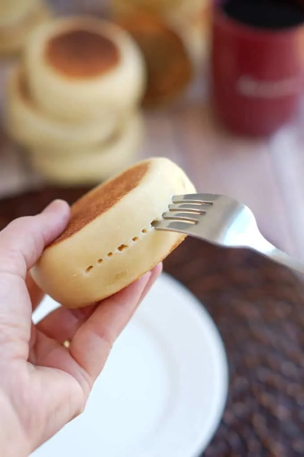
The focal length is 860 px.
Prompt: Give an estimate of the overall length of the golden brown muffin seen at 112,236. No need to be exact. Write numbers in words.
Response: Eight centimetres.

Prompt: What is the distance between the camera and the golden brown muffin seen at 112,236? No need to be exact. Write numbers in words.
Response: Thirty-seven centimetres.

